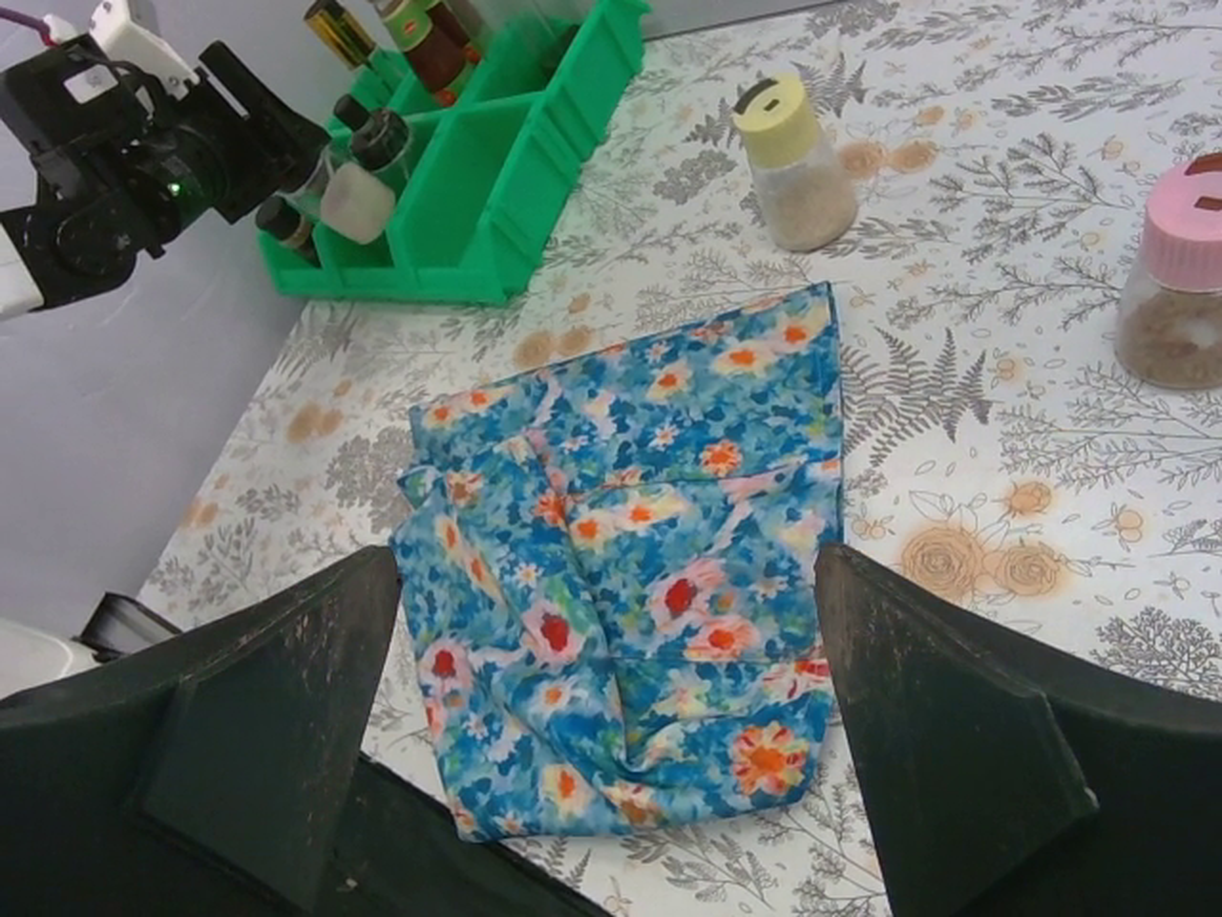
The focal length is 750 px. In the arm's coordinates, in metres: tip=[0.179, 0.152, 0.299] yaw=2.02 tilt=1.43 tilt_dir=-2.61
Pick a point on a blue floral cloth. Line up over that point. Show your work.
Blue floral cloth: at (625, 507)
Going straight down, the gripper lands at: (896, 767)
Error right in the image ≈ -0.141 m
Error up in the image ≈ 0.171 m
Image right, in the arm's axes = (cos(yaw), sin(yaw)) = (cos(2.02), sin(2.02)) = (-0.434, 0.901)
Image up, in the arm's axes = (-sin(yaw), cos(yaw)) = (-0.901, -0.434)
Move = error right · image right + error up · image up = -0.141 · (-0.434, 0.901) + 0.171 · (-0.901, -0.434) = (-0.093, -0.201) m
Target = tip + move = (0.179, 0.152) + (-0.093, -0.201) = (0.086, -0.049) m
Distance to move = √((-0.093)² + (-0.201)²) = 0.221 m
Lined up before moving (within 0.02 m)? 0.221 ≥ 0.02, so no
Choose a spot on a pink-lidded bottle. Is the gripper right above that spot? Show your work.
Pink-lidded bottle: at (1169, 335)
Going straight down, the gripper lands at: (896, 767)
Error right in the image ≈ 0.166 m
Error up in the image ≈ 0.176 m
Image right, in the arm's axes = (cos(yaw), sin(yaw)) = (cos(2.02), sin(2.02)) = (-0.434, 0.901)
Image up, in the arm's axes = (-sin(yaw), cos(yaw)) = (-0.901, -0.434)
Move = error right · image right + error up · image up = 0.166 · (-0.434, 0.901) + 0.176 · (-0.901, -0.434) = (-0.231, 0.073) m
Target = tip + move = (0.179, 0.152) + (-0.231, 0.073) = (-0.052, 0.225) m
Distance to move = √((-0.231)² + 0.073²) = 0.242 m
Lined up (within 0.02 m)? 0.242 ≥ 0.02, so no
